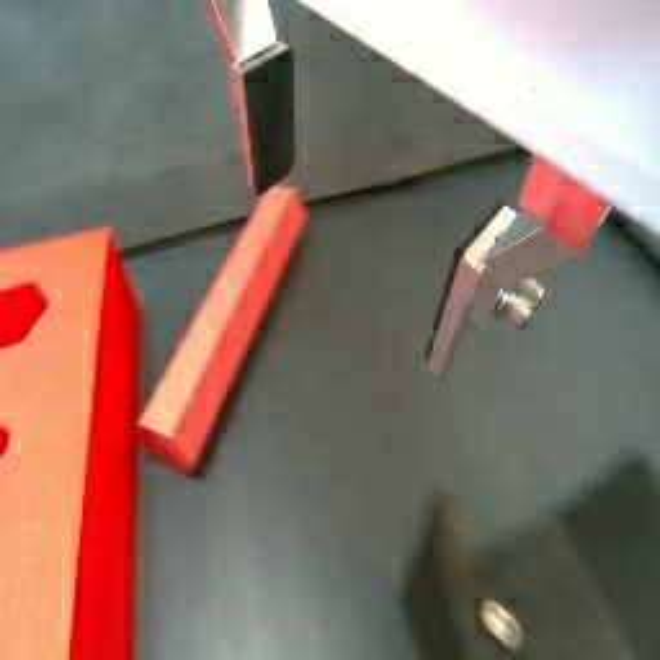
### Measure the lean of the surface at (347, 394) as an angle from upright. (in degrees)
About 90 degrees.

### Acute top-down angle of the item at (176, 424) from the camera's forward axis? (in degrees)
About 20 degrees.

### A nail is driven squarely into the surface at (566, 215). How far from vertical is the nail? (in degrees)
About 80 degrees.

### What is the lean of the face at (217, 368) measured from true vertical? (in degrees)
About 23 degrees.

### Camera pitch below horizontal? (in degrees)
About 49 degrees.

